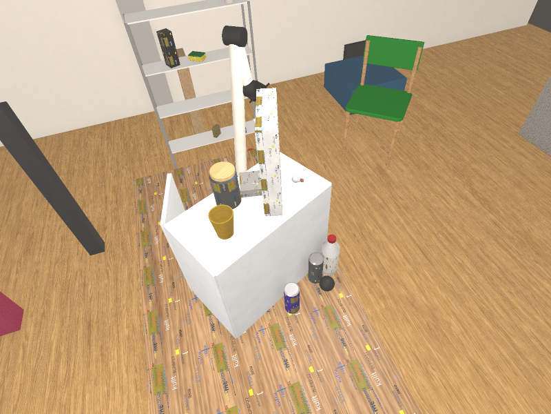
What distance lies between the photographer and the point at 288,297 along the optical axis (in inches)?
44.70

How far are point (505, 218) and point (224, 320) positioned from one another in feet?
7.309

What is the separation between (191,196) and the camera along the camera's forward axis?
1.657 m

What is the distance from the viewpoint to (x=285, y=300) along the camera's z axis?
117.5 cm

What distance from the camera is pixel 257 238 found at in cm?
95.8

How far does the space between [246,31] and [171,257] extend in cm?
91.1

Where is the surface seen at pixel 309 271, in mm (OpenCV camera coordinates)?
(125, 236, 1262)

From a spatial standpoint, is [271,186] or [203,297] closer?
[271,186]

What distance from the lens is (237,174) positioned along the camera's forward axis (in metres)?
1.529

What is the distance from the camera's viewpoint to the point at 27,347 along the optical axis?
1.989 metres

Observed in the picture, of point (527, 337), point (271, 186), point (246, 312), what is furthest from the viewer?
point (527, 337)

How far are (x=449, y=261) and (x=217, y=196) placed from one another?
5.973 ft

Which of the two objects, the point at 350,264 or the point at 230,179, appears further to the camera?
the point at 350,264

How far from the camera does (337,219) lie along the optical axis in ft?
8.244

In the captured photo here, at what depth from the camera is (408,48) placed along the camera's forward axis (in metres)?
2.542

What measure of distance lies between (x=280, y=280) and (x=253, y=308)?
13.0cm

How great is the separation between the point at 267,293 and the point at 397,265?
52.53 inches

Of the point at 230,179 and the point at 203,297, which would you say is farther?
the point at 203,297

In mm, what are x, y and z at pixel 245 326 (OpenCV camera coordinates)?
(-102, 407, 1174)

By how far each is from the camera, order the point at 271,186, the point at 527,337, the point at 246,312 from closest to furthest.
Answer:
the point at 271,186 → the point at 246,312 → the point at 527,337

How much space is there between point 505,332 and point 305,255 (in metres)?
1.437

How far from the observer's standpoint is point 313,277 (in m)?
1.272

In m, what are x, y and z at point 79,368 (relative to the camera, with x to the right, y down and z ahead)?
(-1.076, 0.883, 1.894)
